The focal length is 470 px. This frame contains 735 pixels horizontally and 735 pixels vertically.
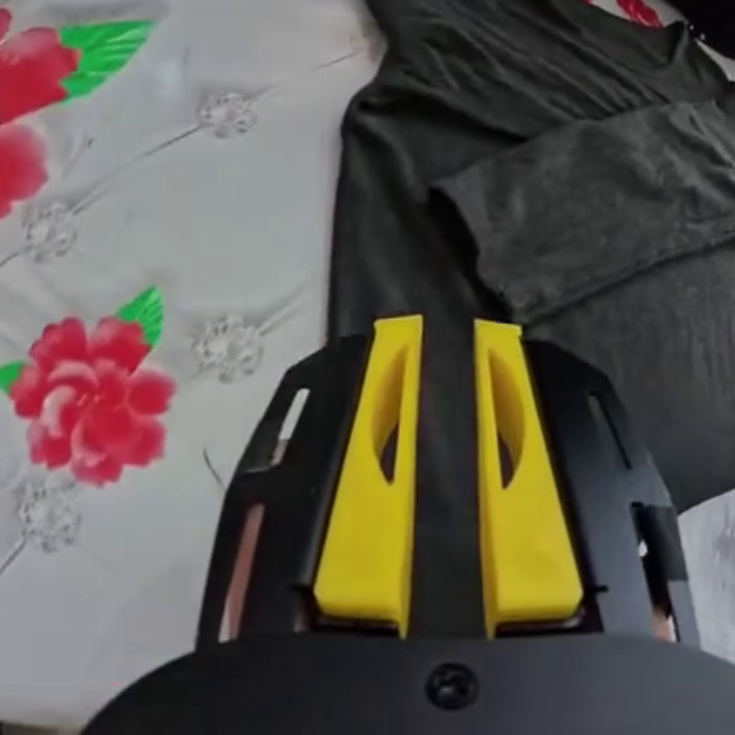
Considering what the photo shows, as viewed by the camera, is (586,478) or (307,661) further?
(586,478)

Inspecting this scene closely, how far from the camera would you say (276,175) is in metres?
0.264

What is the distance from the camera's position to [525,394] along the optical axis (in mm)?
92

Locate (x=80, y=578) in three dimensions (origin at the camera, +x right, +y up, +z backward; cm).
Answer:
(-14.5, -10.4, -19.9)

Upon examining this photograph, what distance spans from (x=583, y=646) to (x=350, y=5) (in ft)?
1.327

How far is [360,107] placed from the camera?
273mm

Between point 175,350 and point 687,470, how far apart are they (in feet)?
1.180

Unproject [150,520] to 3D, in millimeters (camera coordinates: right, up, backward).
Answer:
(-108, -75, -215)

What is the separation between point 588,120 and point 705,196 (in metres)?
0.157

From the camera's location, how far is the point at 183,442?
0.228 metres

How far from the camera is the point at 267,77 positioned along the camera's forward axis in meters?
0.272

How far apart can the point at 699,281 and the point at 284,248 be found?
35.1cm

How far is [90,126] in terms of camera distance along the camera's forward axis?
237mm

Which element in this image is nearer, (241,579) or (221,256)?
(241,579)

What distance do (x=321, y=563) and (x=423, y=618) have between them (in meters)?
0.197

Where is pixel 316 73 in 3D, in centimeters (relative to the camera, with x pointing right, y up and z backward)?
(-4.2, 19.6, -28.1)

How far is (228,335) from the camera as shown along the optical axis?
0.801ft

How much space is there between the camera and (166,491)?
221 millimetres

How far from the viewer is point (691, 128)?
370 millimetres

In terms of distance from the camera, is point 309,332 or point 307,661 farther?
point 309,332

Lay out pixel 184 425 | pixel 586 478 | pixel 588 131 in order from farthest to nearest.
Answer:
pixel 588 131
pixel 184 425
pixel 586 478

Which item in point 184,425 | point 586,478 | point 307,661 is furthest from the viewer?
point 184,425

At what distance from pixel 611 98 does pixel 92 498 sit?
496mm
